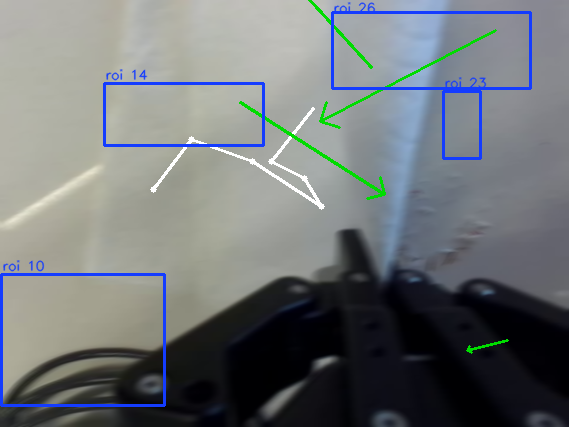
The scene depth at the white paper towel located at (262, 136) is 7.3 inches.
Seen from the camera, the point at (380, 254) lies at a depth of 5.7 inches.
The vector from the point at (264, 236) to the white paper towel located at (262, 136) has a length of 1.9 inches.
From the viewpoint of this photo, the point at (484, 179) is 7.9 inches away.
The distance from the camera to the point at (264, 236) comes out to 8.1 inches.
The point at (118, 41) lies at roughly 6.7 inches from the camera.
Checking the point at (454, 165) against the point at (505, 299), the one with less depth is the point at (505, 299).
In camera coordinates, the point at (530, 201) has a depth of 8.1 inches.
